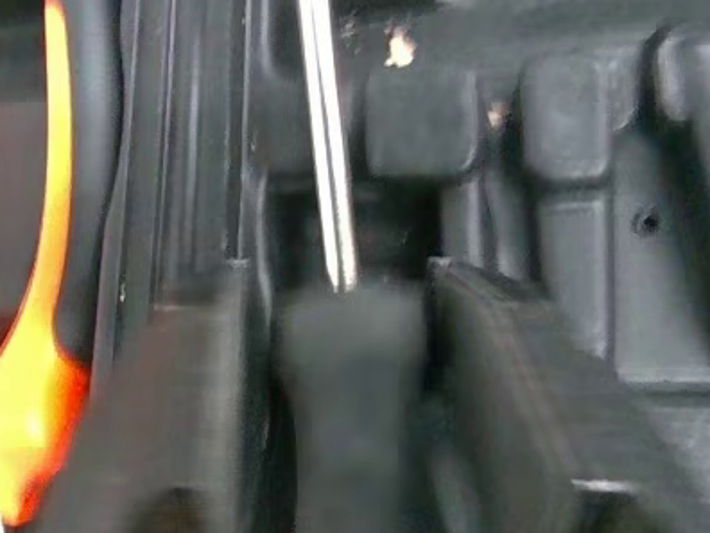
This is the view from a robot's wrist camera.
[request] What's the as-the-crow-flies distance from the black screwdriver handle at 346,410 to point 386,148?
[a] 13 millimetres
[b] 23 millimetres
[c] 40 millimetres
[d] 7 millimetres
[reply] c
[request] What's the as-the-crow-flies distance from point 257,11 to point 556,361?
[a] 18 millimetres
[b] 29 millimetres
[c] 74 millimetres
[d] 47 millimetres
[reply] c
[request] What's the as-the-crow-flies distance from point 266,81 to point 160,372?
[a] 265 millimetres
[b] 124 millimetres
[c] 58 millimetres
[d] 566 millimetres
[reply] c
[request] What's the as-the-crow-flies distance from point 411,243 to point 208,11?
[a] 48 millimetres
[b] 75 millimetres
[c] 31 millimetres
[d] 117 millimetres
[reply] a
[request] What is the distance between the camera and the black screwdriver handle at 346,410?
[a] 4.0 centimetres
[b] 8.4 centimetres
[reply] b
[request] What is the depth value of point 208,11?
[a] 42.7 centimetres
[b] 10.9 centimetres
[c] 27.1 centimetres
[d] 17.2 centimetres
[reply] b
